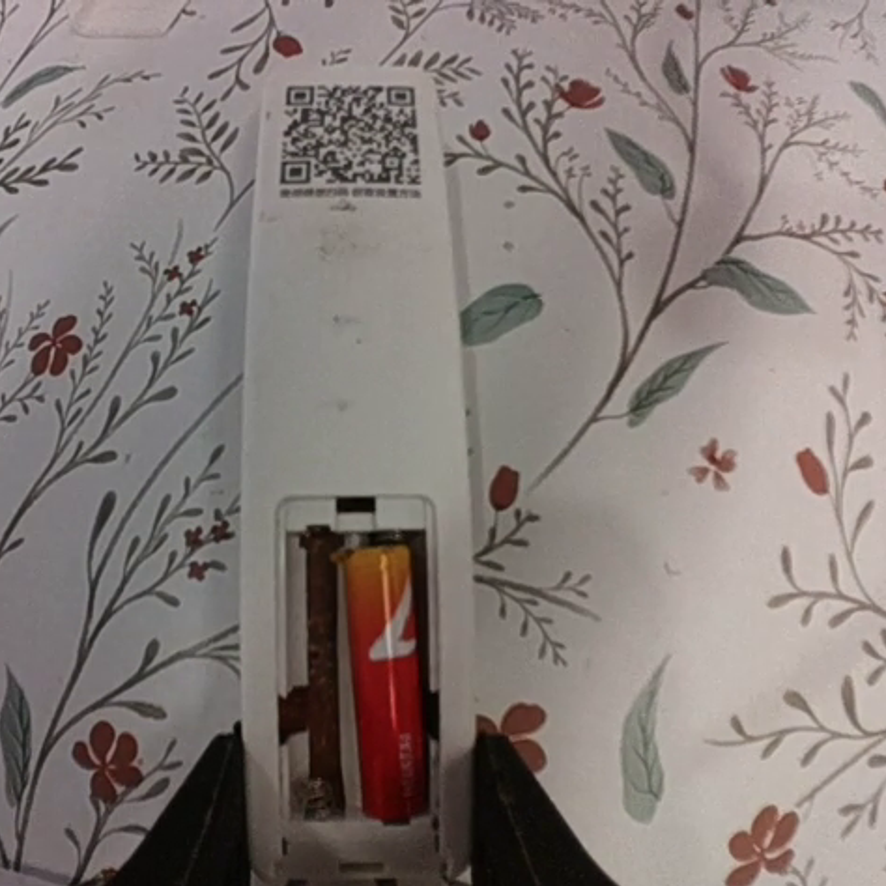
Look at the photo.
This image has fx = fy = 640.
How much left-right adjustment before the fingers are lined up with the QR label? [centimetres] Roughly 0.2 cm left.
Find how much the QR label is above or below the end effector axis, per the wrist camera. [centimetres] That's 9.2 cm up, gripper frame.
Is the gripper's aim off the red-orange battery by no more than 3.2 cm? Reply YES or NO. YES
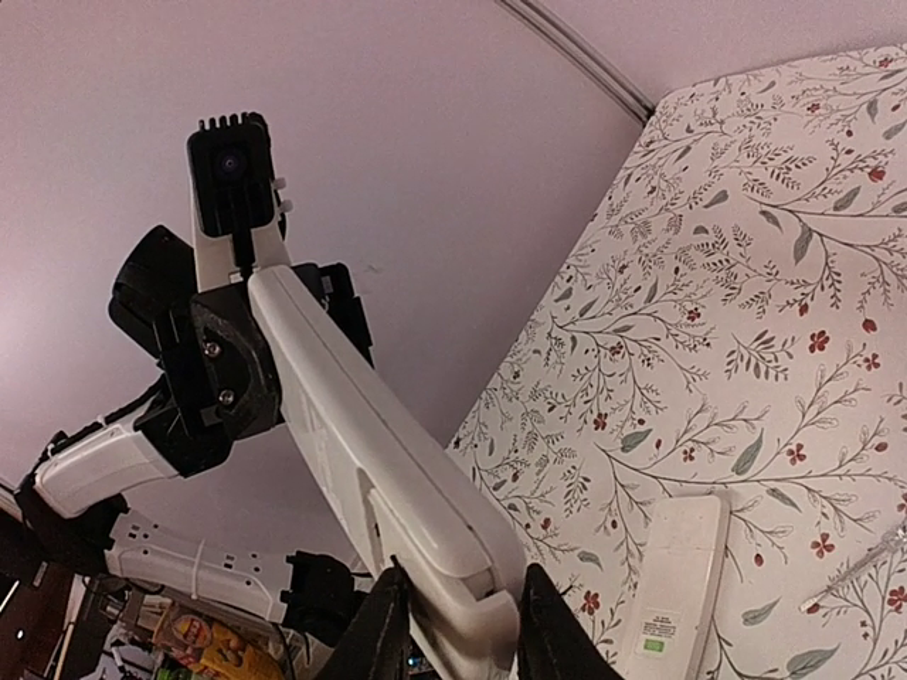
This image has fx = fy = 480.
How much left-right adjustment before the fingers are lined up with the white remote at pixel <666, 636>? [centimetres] Roughly 12.7 cm right.
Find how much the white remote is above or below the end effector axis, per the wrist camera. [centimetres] That's 17.7 cm down, gripper frame.
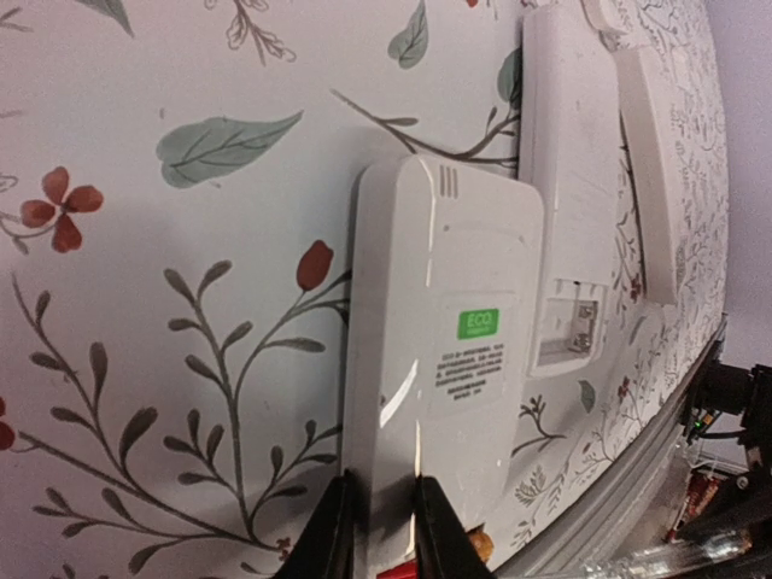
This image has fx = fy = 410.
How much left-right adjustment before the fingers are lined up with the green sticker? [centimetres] Roughly 2.3 cm right.
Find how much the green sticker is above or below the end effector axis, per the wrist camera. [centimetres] That's 3.7 cm up, gripper frame.
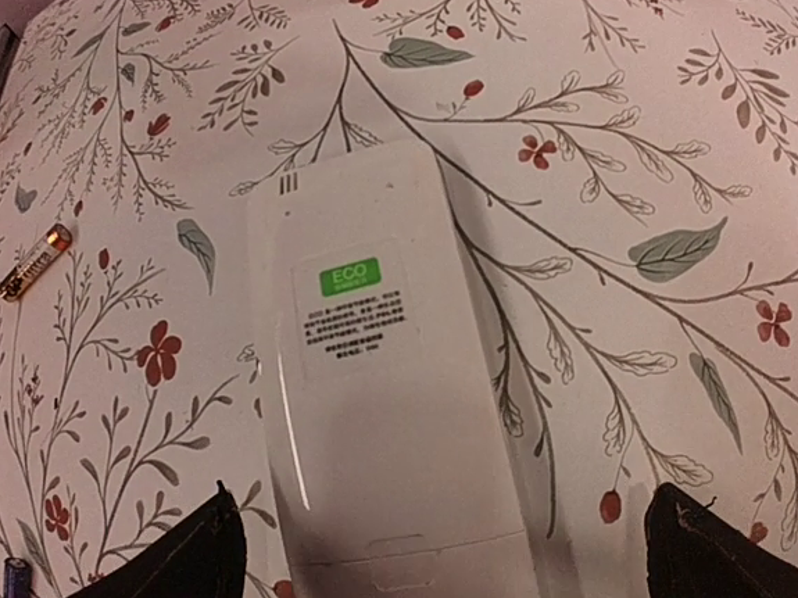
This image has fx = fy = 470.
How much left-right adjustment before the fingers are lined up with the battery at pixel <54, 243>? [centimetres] Roughly 15.3 cm left.
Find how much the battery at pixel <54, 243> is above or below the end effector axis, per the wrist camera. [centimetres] That's 3.8 cm up, gripper frame.
